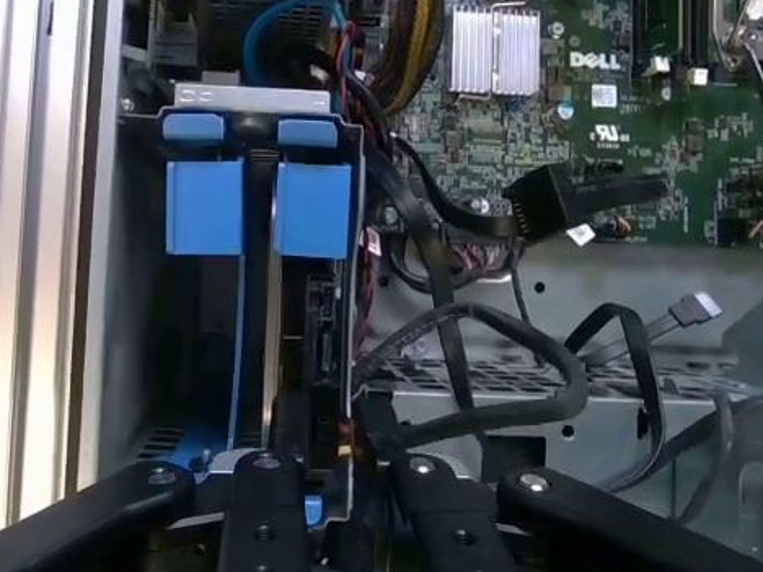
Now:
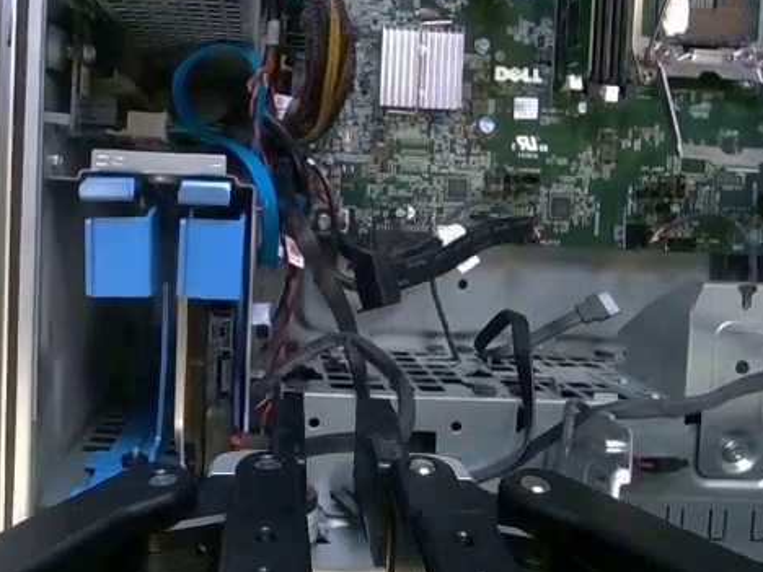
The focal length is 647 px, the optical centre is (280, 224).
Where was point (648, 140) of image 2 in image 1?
[736, 130]
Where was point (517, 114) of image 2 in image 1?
[595, 102]
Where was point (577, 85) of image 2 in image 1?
[664, 67]
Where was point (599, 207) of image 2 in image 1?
[687, 202]
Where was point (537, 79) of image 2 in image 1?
[614, 65]
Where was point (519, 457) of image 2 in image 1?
[649, 466]
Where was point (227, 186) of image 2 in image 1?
[332, 126]
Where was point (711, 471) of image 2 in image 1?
out of view
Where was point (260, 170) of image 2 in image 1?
hidden
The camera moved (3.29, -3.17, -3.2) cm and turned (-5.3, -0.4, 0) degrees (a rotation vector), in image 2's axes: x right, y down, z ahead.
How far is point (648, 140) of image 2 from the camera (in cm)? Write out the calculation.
Same point in image 1: (736, 130)
Lens distortion: small
Without the rotation = (736, 130) rotated by (5.3, 0.4, 0) degrees = (751, 67)
Parallax in x = 751 − 648 = 103 px
Pixels from centre = 751 − 280 = 471 px
Depth = (focal length × move right − pixels from centre × move ahead) ÷ parallax = (647 × 3.29 − 471 × (-3.2)) ÷ 103 = (2128.63 − (-1507.2)) ÷ 103 = 3635.83 ÷ 103 = 35.3 cm
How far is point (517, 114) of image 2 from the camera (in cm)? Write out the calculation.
Same point in image 1: (595, 102)
Lens distortion: small
Without the rotation = (595, 102) rotated by (5.3, 0.4, 0) degrees = (608, 38)
Parallax in x = 608 − 517 = 91 px
Pixels from centre = 608 − 280 = 328 px
Depth = (focal length × move right − pixels from centre × move ahead) ÷ parallax = (647 × 3.29 − 328 × (-3.2)) ÷ 91 = (2128.63 − (-1049.6)) ÷ 91 = 3178.23 ÷ 91 = 34.9 cm
